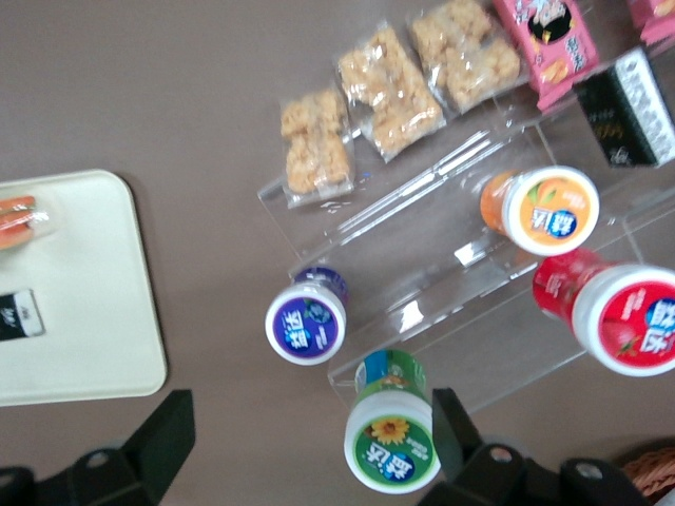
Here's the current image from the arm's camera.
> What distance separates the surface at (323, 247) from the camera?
The range from the camera to the surface at (323, 247) is 44.0 centimetres.
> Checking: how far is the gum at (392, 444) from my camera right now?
From where the picture was taken, the gum at (392, 444) is about 22.0 centimetres away.
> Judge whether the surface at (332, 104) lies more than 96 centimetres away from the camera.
nope
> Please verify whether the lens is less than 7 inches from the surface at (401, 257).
nope
